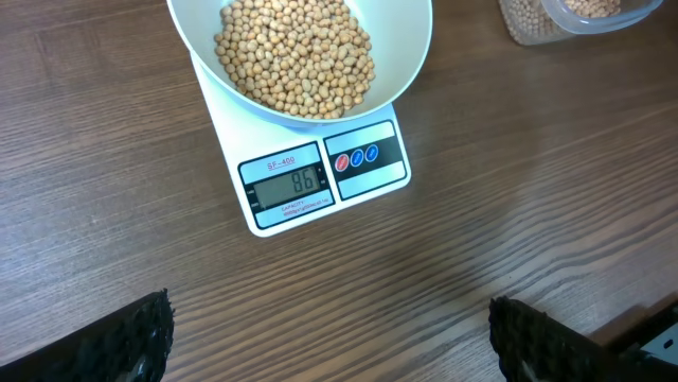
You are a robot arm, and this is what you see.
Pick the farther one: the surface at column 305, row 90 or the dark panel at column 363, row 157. the dark panel at column 363, row 157
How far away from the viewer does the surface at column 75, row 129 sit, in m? 0.256 meters
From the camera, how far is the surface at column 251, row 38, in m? 0.253 meters
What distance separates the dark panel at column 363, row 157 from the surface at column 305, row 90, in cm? 8.0 centimeters
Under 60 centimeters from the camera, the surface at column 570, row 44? yes
